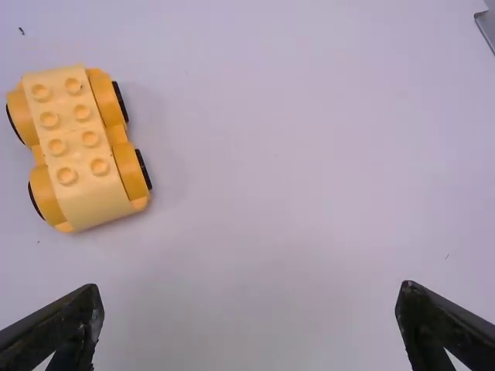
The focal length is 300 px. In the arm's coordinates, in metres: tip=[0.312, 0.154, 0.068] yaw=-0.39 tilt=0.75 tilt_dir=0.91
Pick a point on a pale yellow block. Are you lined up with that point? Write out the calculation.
Pale yellow block: at (88, 187)
Spot straight below the gripper: (211, 285)
Error right in the picture ≈ -0.068 m
Error up in the picture ≈ 0.051 m
Picture right, in the arm's axes = (cos(yaw), sin(yaw)) = (cos(-0.39), sin(-0.39)) = (0.925, -0.380)
Picture up, in the arm's axes = (-sin(yaw), cos(yaw)) = (0.380, 0.925)
Move = error right × picture right + error up × picture up = -0.068 × (0.925, -0.380) + 0.051 × (0.380, 0.925) = (-0.044, 0.073) m
New position = tip + move = (0.312, 0.154) + (-0.044, 0.073) = (0.268, 0.227) m
Length of the move = √((-0.044)² + 0.073²) = 0.085 m
Lined up (within 0.02 m)? 0.085 ≥ 0.02, so no
